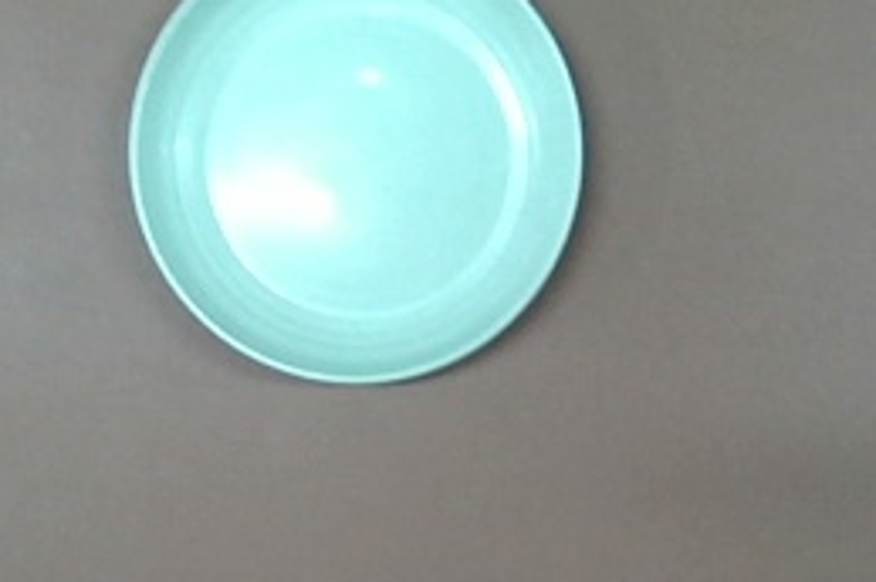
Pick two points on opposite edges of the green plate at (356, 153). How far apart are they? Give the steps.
Physical size ≈ 20.1 cm
Edges: (126, 153), (583, 153)
Size in pixels = 583 − 126 = 457 px
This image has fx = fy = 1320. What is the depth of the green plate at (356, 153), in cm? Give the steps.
Depth = focal length × physical size / size in pixels = 1320 × 20.1 / 457 = 58.1 cm
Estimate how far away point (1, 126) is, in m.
0.60
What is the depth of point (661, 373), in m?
0.61
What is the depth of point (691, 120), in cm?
59.4
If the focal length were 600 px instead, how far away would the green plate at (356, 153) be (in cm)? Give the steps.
Depth = focal length × physical size / size in pixels = 600 × 20.1 / 457 = 26.4 cm
